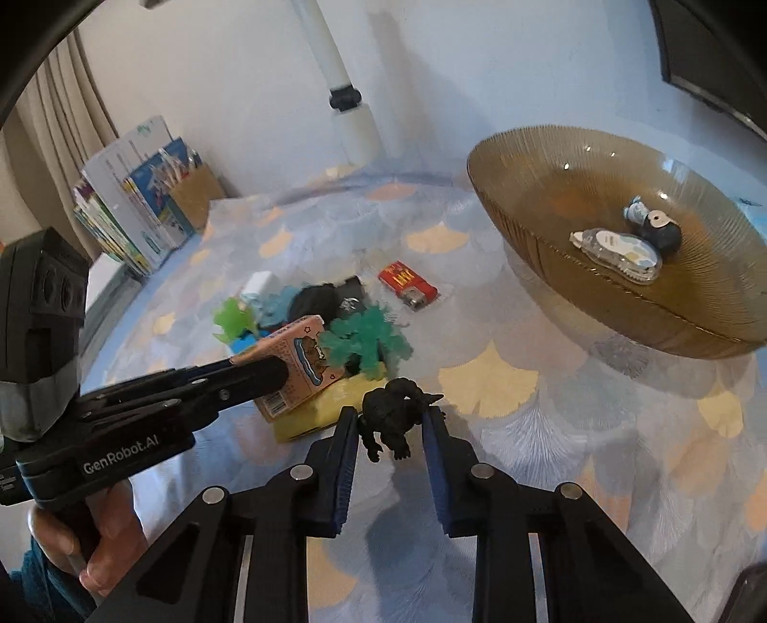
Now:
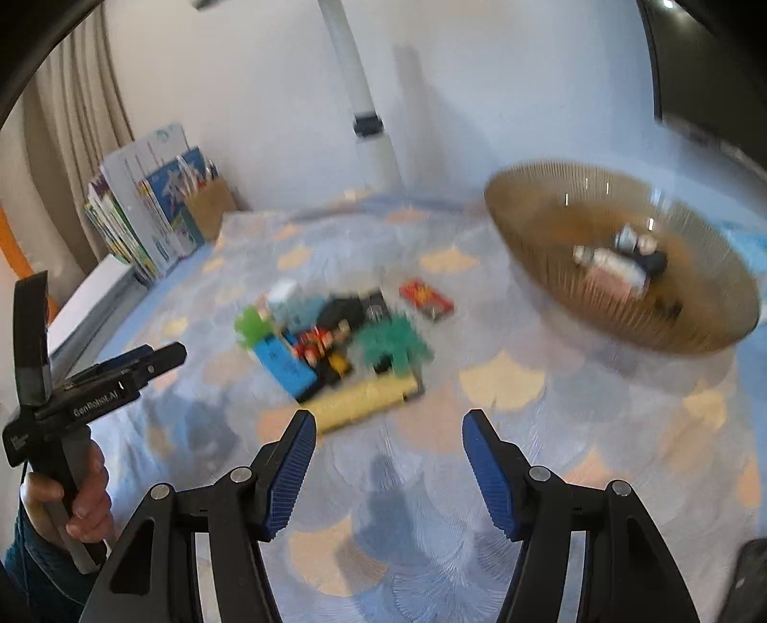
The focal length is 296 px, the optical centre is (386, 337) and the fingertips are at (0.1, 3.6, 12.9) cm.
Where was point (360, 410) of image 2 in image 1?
[327, 414]
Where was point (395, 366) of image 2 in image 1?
[364, 365]
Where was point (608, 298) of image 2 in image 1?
[611, 285]
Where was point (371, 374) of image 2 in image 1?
[341, 372]
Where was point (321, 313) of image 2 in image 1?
[292, 305]
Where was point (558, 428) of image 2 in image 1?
[551, 438]
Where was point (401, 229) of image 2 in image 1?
[386, 206]
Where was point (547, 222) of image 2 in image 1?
[547, 192]
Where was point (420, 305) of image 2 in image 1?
[400, 292]
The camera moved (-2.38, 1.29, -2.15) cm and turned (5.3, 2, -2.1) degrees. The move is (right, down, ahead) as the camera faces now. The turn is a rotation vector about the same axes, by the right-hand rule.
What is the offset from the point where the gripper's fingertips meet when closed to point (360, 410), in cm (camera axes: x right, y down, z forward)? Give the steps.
In image 1: (327, 414)
Lens distortion: small
Corrected for the turn = (327, 414) rotated by (-5.3, -2, 2.1) degrees = (311, 442)
Parallax in x = 311 - 360 = -49 px
Pixels from centre = 311 - 386 = -75 px
Depth = (focal length * move right - pixels from centre * move ahead) / parallax = (296 * (-2.38) - (-75) * (-2.15)) / (-49) = (-704.48 - 161.25) / (-49) = -865.73 / (-49) = 17.7 cm
Right of the camera = (x - centre x) * depth / focal length = (360 - 386) * 17.7 / 296 = -1.6 cm
Down from the camera = (y - centre y) * depth / focal length = (410 - 337) * 17.7 / 296 = 4.4 cm
From the fingertips = (right, down, depth) - fingertips = (-1.6, 4.4, 17.7) - (0.1, 3.6, 12.9) = (-1.7, 0.8, 4.8) cm
Would closing now pinch that exact spot? no
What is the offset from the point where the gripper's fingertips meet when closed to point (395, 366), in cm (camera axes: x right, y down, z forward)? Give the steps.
In image 1: (364, 365)
Lens distortion: small
Corrected for the turn = (364, 365) rotated by (-5.3, -2, 2.1) degrees = (352, 392)
Parallax in x = 352 - 395 = -43 px
Pixels from centre = 352 - 386 = -34 px
Depth = (focal length * move right - pixels from centre * move ahead) / parallax = (296 * (-2.38) - (-34) * (-2.15)) / (-43) = (-704.48 - 73.1) / (-43) = -777.58 / (-43) = 18.1 cm
Right of the camera = (x - centre x) * depth / focal length = (395 - 386) * 18.1 / 296 = 0.6 cm
Down from the camera = (y - centre y) * depth / focal length = (366 - 337) * 18.1 / 296 = 1.8 cm
From the fingertips = (right, down, depth) - fingertips = (0.6, 1.8, 18.1) - (0.1, 3.6, 12.9) = (0.5, -1.8, 5.2) cm
Would closing now pinch that exact spot? no
